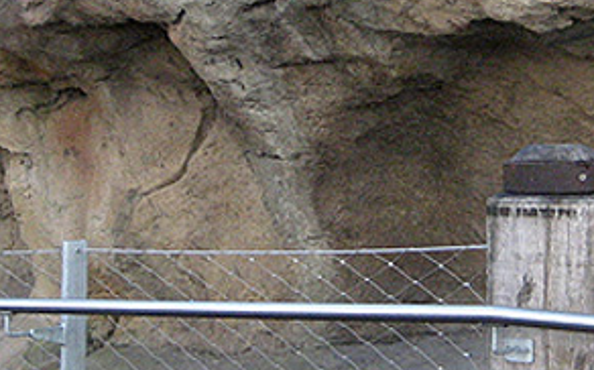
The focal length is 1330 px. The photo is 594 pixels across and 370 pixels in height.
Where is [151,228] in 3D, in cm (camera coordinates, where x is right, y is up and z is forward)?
(-62, -19, 569)

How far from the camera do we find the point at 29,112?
6112 millimetres

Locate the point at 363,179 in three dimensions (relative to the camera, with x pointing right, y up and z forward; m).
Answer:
(0.26, 0.02, 5.23)

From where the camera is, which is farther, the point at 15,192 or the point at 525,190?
the point at 15,192

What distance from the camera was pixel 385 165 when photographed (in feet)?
17.1

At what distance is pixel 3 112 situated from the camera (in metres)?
6.15

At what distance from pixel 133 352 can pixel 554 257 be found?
3300 millimetres

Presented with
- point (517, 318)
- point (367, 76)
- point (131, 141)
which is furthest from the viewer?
point (131, 141)

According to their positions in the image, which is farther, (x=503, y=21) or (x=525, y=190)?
(x=503, y=21)

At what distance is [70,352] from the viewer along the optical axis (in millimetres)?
3744

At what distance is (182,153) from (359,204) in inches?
32.9

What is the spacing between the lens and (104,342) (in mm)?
5805

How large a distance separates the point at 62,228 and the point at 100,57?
2.99 ft

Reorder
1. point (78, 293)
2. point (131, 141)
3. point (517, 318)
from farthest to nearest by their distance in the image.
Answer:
point (131, 141), point (78, 293), point (517, 318)

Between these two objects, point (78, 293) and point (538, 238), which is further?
point (78, 293)

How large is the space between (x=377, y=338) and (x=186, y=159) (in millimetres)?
1098

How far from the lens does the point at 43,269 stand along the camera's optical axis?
243 inches

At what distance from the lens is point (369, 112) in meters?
4.99

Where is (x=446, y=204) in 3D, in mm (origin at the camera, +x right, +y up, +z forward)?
(593, -76, 5307)

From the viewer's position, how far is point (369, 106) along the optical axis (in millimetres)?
4959

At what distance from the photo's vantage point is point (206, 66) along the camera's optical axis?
16.4 ft

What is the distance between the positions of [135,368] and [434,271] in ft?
4.22

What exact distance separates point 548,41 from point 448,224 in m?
1.10
